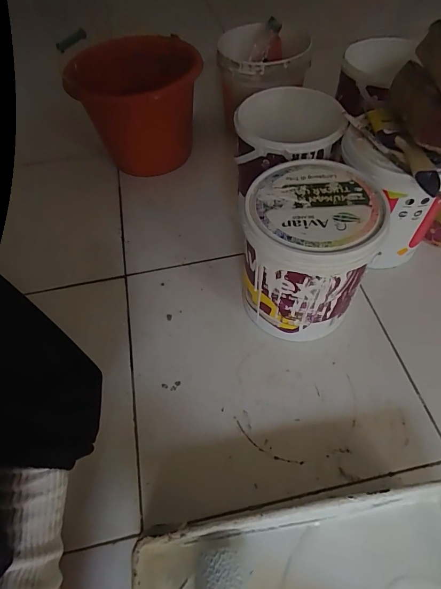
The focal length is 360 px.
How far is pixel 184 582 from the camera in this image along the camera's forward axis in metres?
0.37

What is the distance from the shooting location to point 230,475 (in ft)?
1.50

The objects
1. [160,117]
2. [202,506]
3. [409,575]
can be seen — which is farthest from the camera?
[160,117]

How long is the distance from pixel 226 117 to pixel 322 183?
19.95 inches

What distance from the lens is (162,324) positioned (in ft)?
1.95

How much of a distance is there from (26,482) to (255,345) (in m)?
0.35

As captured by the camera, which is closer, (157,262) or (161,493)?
(161,493)

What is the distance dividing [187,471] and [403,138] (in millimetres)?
537

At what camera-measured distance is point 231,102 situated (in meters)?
0.81

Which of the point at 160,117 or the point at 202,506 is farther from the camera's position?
the point at 160,117

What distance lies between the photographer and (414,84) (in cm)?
49.1

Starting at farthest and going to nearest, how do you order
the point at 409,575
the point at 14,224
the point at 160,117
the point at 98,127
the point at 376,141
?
the point at 98,127 → the point at 160,117 → the point at 14,224 → the point at 376,141 → the point at 409,575

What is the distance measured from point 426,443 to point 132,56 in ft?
2.96

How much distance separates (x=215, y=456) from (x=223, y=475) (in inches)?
1.00

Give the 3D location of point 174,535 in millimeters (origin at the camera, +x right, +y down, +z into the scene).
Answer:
(-47, 247, 366)

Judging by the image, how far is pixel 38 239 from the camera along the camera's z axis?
2.039 feet

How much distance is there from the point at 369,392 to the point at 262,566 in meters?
0.26

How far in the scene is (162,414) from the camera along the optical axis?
19.91 inches

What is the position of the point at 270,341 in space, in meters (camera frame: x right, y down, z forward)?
(0.079, 0.074, 0.566)

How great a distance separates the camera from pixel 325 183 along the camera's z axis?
46.1 cm

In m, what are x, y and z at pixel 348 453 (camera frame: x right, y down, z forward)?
(0.168, 0.208, 0.465)

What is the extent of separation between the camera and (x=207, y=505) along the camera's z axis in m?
0.44

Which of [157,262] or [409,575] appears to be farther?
[157,262]
